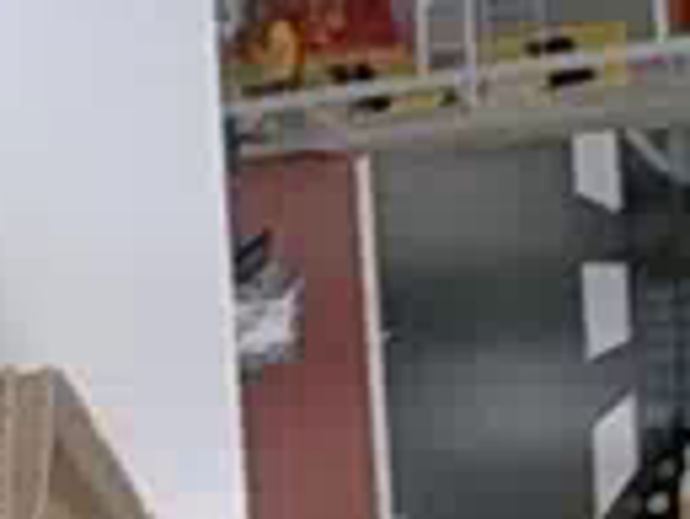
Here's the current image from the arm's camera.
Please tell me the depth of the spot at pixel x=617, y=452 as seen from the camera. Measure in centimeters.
732.3 cm
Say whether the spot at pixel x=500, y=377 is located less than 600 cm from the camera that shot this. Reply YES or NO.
YES
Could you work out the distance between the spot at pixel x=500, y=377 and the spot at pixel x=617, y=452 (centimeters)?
309.5 cm
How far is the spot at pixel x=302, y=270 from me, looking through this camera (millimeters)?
2731 mm
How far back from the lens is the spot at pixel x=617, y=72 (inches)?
80.6 in
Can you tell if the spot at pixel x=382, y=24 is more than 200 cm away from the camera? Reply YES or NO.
NO
